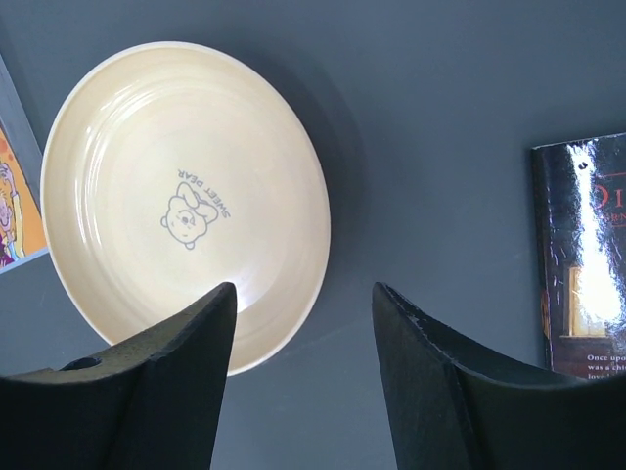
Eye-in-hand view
[INFO] the dark book at pixel (579, 176) forward offset from fingertips along the approach axis: 0.05 m.
[INFO] the dark book at pixel (579, 176) left-right offset from the fingertips: Right by 0.13 m.
[INFO] the plate at pixel (183, 186) lateral side relative to the gripper: Left.
